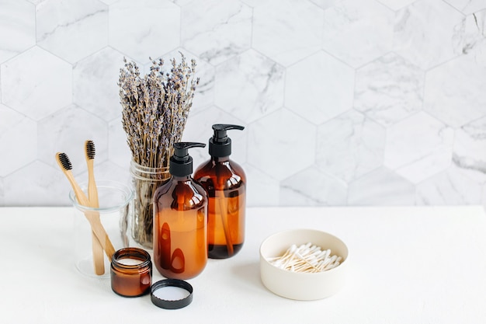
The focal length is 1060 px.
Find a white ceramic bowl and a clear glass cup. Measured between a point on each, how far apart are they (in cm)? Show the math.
White ceramic bowl: pixel (302, 279), depth ~ 143.4 cm
Clear glass cup: pixel (109, 220), depth ~ 149.7 cm
Gap in the image plane ~ 28.0 cm
Depth gap = 149.7 - 143.4 = 6.3 cm
Straight-line distance = sqrt(gap in the image plane**2 + depth gap**2) = sqrt(28.0**2 + 6.3**2) = 28.7 cm
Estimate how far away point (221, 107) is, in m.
1.68
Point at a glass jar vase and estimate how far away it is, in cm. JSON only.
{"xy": [144, 201], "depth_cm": 154.5}
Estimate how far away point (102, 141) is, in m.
1.68
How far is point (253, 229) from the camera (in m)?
1.66
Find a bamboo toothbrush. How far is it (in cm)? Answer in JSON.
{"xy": [94, 203], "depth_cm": 149.4}
